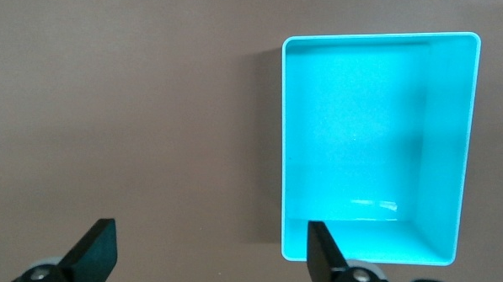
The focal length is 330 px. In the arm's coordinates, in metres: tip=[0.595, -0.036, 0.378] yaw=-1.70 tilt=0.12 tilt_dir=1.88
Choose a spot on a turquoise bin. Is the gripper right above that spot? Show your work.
Turquoise bin: at (379, 104)
Going straight down, the gripper lands at: (252, 107)
Gap right in the picture ≈ 0.202 m
Gap up in the picture ≈ 0.006 m
Picture right, in the arm's axes = (cos(yaw), sin(yaw)) = (cos(-1.70), sin(-1.70)) = (-0.129, -0.992)
Picture up, in the arm's axes = (-sin(yaw), cos(yaw)) = (0.992, -0.129)
Move = gap right * picture right + gap up * picture up = 0.202 * (-0.129, -0.992) + 0.006 * (0.992, -0.129) = (-0.020, -0.201) m
Goal = tip + move = (0.595, -0.036) + (-0.020, -0.201) = (0.575, -0.237) m
Distance to move = sqrt((-0.020)^2 + (-0.201)^2) = 0.202 m
Lined up (within 0.02 m)? 0.202 >= 0.02, so no
